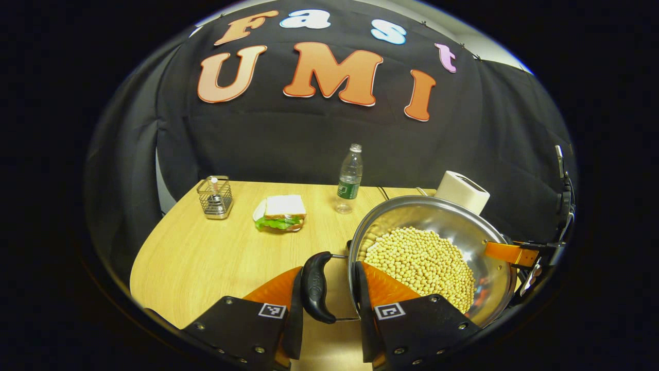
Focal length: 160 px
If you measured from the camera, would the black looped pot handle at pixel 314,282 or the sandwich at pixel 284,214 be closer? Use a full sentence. Between the black looped pot handle at pixel 314,282 and the sandwich at pixel 284,214, the one closer to the camera is the black looped pot handle.
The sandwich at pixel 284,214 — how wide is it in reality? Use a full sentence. The span of the sandwich at pixel 284,214 from edge to edge is 4.2 inches.
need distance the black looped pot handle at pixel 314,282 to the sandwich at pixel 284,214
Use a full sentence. The black looped pot handle at pixel 314,282 and the sandwich at pixel 284,214 sit about 12.1 inches from each other.
